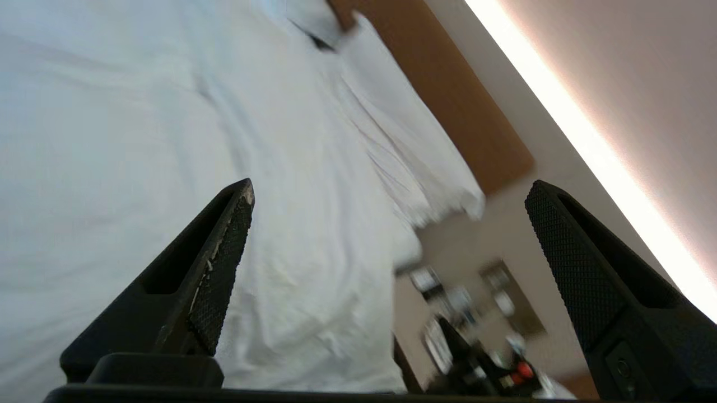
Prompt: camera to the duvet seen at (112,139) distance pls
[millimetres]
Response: 411 mm

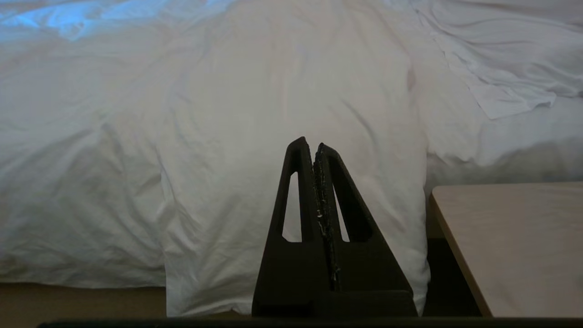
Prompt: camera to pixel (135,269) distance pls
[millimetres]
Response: 570 mm

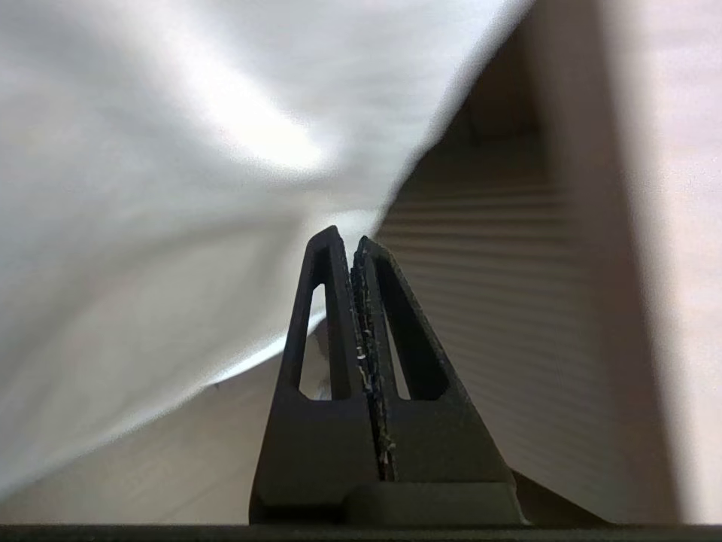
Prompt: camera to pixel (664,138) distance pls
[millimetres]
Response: 133 mm

